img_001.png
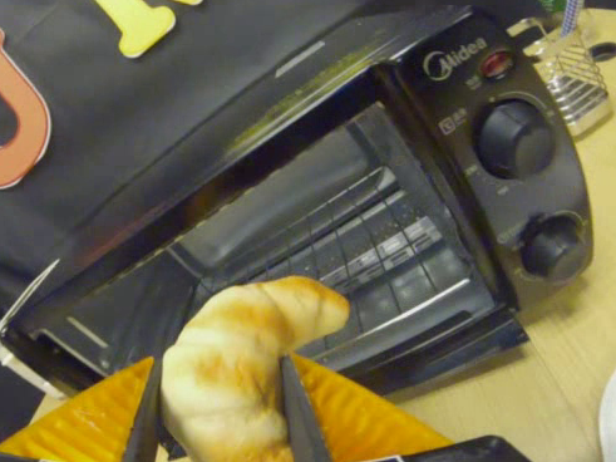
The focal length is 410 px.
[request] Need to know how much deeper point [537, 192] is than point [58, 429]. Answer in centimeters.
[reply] 10.0 centimetres
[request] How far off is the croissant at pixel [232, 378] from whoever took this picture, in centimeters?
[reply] 11.9 centimetres
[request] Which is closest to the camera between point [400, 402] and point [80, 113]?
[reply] point [400, 402]
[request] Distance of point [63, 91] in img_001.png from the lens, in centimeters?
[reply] 56.1 centimetres
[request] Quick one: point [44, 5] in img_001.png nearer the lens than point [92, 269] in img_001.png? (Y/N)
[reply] N
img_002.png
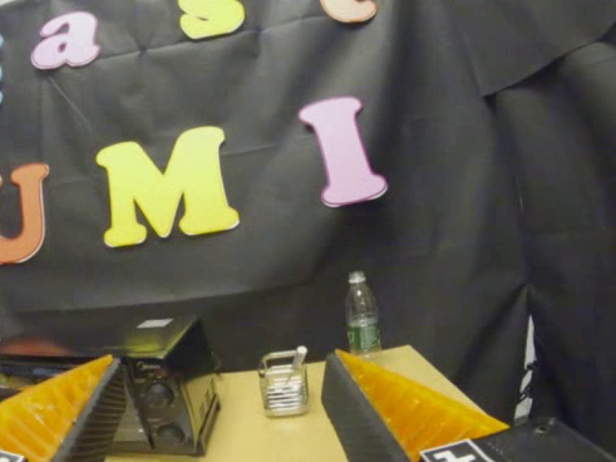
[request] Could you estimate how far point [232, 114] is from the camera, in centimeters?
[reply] 100.8 centimetres
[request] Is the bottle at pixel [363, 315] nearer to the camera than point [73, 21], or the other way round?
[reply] the bottle at pixel [363, 315]
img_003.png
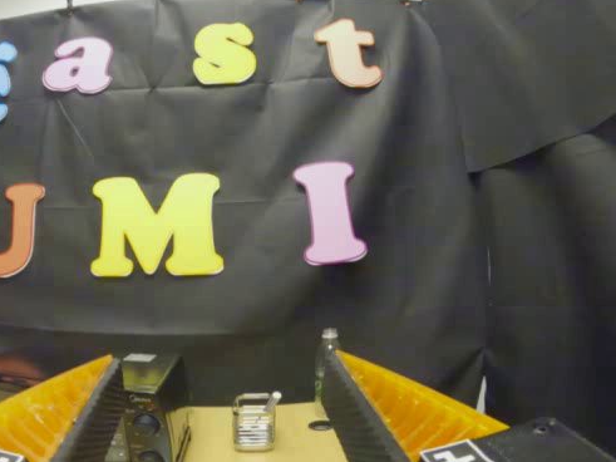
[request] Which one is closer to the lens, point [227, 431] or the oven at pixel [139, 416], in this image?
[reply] the oven at pixel [139, 416]
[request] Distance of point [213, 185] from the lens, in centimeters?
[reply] 105.5 centimetres
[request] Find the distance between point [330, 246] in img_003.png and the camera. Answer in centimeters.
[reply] 105.9 centimetres
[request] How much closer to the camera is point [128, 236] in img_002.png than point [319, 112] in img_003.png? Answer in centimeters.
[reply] 19.8 centimetres
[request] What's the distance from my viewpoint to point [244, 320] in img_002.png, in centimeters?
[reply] 94.5 centimetres
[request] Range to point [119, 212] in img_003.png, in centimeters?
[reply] 98.9 centimetres
